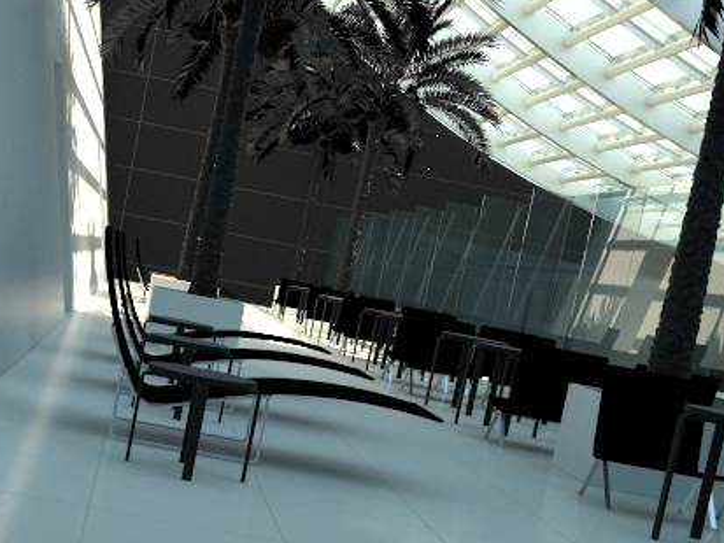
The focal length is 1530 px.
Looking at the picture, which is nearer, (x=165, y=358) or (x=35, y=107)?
(x=165, y=358)

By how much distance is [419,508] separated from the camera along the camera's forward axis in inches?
316

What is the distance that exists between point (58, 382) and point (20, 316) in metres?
1.60

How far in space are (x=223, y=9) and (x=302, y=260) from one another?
1698cm

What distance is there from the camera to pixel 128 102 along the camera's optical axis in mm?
41036

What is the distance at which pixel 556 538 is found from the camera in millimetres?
7961

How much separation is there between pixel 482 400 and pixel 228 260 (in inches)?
963

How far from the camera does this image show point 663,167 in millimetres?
34038

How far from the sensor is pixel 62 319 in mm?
17955

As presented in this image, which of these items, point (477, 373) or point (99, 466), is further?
point (477, 373)

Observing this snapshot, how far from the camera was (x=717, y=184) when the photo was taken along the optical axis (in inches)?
457

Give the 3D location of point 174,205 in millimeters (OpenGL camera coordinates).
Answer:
(-5050, 1764, -41249)

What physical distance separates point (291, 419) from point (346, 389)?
7.99ft

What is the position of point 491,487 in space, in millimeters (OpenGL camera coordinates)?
(807, -1358, -9645)

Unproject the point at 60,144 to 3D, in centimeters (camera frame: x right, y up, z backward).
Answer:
(-402, 170, -2037)

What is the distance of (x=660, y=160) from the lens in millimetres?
34655

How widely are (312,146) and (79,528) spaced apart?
3327 centimetres

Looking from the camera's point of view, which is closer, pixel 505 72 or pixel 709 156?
pixel 709 156

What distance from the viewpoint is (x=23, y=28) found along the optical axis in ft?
45.6

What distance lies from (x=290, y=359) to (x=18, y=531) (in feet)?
19.0

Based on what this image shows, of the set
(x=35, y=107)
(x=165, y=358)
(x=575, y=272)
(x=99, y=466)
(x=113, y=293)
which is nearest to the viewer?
(x=99, y=466)

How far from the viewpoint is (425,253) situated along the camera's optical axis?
1106 inches

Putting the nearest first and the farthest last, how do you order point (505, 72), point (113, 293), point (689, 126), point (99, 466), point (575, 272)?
1. point (99, 466)
2. point (113, 293)
3. point (575, 272)
4. point (689, 126)
5. point (505, 72)
